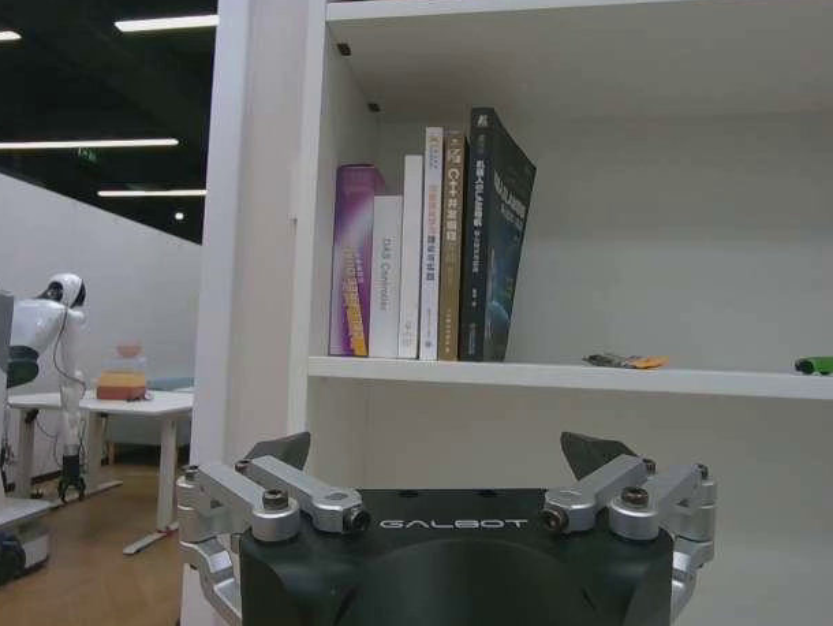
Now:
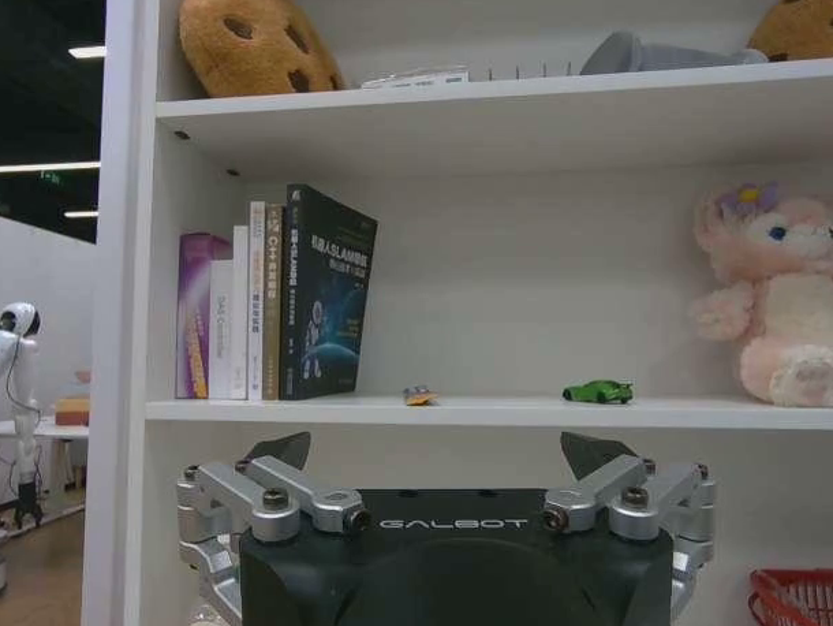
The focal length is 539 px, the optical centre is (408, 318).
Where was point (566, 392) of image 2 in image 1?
[802, 364]
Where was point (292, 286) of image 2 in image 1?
[477, 227]
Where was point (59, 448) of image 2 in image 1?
[97, 423]
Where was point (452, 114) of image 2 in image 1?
[687, 23]
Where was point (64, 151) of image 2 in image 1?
[101, 128]
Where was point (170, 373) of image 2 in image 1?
[325, 325]
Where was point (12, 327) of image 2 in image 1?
[60, 297]
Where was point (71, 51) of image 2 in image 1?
[117, 24]
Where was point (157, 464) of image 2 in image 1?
[315, 429]
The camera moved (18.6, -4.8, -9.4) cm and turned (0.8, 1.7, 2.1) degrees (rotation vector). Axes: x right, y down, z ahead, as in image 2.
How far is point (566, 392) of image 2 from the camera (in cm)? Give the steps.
Same point in image 1: (802, 364)
Lens distortion: small
Corrected for the turn = (802, 364) rotated by (-0.8, -1.7, -2.1) degrees = (780, 357)
Disparity in x = 780 − 566 = 214 px
Pixels from centre = 780 − 408 = 372 px
Depth = (focal length × move right − pixels from centre × move ahead) / disparity = (539 × 18.6 − 372 × (-9.4)) / 214 = (10025.4 − (-3496.8)) / 214 = 13522.2 / 214 = 63.2 cm
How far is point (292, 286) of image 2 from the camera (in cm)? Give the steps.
Same point in image 1: (477, 227)
Lens distortion: small
Corrected for the turn = (477, 227) rotated by (-0.8, -1.7, -2.1) degrees = (457, 233)
Disparity in x = 457 − 292 = 165 px
Pixels from centre = 457 − 408 = 49 px
Depth = (focal length × move right − pixels from centre × move ahead) / disparity = (539 × 18.6 − 49 × (-9.4)) / 165 = (10025.4 − (-460.6)) / 165 = 10486 / 165 = 63.6 cm
